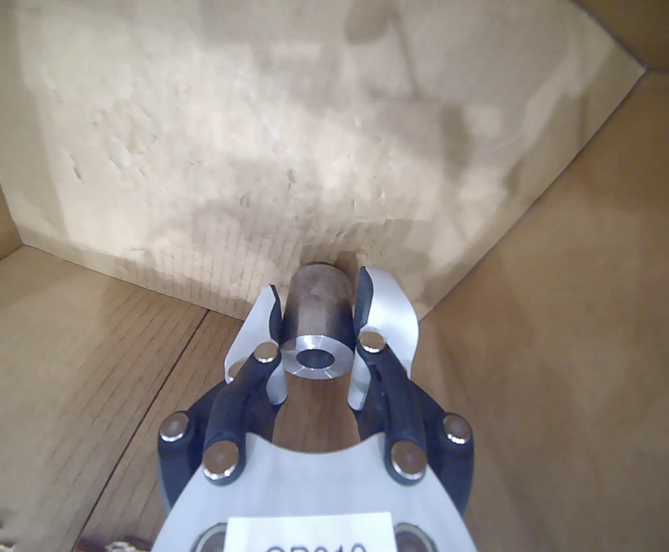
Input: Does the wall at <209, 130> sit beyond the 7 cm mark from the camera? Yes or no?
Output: Yes.
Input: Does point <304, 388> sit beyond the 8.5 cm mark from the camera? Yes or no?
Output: Yes.
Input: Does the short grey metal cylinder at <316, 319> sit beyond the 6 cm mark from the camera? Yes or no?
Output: Yes.
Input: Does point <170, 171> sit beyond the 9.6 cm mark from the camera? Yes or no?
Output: Yes.
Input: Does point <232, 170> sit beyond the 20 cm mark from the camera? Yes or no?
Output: No.
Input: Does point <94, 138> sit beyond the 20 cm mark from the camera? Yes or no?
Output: No.
